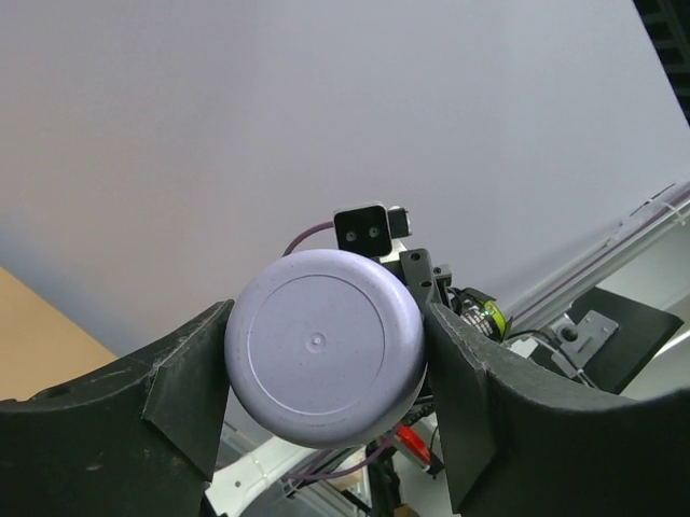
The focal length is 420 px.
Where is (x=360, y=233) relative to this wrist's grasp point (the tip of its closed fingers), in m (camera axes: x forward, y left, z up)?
(0.181, -0.016, 0.041)

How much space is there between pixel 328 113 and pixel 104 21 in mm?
320

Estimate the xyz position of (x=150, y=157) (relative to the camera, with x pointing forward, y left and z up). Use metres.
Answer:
(0.624, 0.294, 0.159)

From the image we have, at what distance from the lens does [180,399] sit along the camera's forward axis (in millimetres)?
93

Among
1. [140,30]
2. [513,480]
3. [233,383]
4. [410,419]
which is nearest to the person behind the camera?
[513,480]

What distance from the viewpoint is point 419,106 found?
23.67 inches

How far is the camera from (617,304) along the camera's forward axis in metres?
0.70

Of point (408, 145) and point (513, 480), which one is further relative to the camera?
point (408, 145)

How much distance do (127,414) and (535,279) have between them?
0.74 meters

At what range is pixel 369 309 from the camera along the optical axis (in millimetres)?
119

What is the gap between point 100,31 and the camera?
562 millimetres

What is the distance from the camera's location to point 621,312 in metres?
0.67

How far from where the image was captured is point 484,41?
22.42 inches

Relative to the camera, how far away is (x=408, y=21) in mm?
559

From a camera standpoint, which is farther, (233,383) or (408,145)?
(408,145)

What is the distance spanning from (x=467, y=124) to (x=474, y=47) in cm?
10.0

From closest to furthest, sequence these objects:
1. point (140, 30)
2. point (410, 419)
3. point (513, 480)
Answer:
point (513, 480), point (410, 419), point (140, 30)

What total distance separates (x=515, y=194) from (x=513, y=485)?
648 mm

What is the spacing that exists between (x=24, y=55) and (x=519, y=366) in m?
0.74

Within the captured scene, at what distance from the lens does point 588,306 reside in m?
0.77

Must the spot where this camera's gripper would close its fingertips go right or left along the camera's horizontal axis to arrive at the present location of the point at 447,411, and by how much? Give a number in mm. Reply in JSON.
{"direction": "right", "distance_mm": 32}

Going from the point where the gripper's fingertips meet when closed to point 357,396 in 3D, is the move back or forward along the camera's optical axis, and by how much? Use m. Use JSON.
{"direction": "back", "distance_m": 0.035}

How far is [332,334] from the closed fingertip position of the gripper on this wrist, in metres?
0.03

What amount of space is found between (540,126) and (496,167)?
0.273ft

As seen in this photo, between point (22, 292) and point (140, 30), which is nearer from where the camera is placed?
point (140, 30)

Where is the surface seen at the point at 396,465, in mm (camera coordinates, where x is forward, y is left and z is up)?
(2893, -332, -1388)

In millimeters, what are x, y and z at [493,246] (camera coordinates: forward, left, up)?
(692, -239, 30)
